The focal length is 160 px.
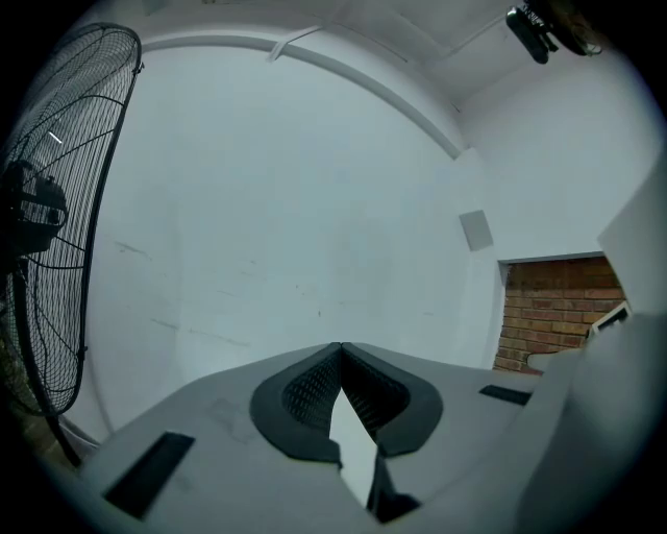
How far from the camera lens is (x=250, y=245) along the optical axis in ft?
1.159

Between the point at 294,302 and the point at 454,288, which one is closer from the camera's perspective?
the point at 294,302

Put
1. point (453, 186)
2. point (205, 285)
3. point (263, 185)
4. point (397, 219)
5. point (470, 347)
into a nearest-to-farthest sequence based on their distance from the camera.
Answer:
1. point (205, 285)
2. point (263, 185)
3. point (397, 219)
4. point (470, 347)
5. point (453, 186)

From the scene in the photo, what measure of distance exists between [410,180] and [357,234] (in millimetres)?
390

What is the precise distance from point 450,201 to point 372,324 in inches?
31.45

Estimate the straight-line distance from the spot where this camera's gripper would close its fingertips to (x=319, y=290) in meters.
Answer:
0.311

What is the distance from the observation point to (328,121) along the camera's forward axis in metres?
0.456

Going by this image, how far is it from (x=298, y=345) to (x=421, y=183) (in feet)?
2.670

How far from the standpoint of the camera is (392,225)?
1.747 ft

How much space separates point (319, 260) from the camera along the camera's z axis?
0.421 meters

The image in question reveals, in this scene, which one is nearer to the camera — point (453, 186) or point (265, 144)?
point (265, 144)

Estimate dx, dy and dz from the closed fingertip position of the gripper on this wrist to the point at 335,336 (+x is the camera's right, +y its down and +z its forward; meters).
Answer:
(-0.012, 0.144, 0.314)

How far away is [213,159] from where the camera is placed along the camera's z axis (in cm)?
31.2

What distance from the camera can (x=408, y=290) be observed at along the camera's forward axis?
0.544 meters

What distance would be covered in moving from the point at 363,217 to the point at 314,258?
0.209 metres

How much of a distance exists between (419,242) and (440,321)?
378 millimetres

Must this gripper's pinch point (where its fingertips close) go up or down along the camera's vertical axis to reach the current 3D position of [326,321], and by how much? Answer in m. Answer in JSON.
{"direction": "down", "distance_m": 0.098}

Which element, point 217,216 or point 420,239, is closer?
point 217,216

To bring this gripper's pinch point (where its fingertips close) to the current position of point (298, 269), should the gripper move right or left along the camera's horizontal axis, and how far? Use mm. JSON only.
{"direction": "left", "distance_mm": 105}

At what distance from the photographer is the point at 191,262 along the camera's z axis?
292mm

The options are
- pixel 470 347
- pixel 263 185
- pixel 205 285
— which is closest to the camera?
pixel 205 285

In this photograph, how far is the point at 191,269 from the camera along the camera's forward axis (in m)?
0.291

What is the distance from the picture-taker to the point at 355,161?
489 millimetres

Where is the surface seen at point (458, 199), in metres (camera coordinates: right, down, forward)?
(0.730, -0.403, 0.766)

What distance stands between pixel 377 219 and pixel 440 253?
1.231 ft

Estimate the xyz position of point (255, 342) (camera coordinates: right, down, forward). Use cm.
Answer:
(-19.9, 18.7, 34.1)

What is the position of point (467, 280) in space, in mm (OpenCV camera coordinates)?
(749, 76, 748)
